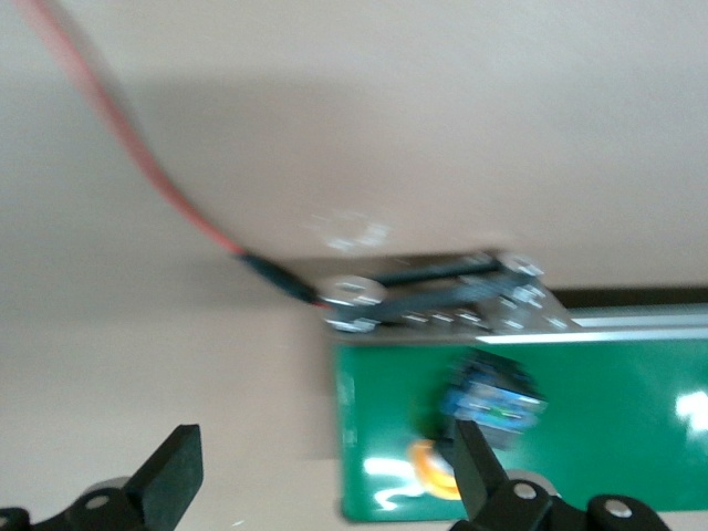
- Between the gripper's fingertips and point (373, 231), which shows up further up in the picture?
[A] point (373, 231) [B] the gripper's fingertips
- A
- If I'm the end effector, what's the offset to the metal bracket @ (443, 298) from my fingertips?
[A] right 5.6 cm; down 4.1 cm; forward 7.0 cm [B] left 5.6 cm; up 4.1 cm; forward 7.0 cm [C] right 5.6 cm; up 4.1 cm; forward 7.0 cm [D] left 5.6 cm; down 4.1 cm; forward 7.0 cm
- C
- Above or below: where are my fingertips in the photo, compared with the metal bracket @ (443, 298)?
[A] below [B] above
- A
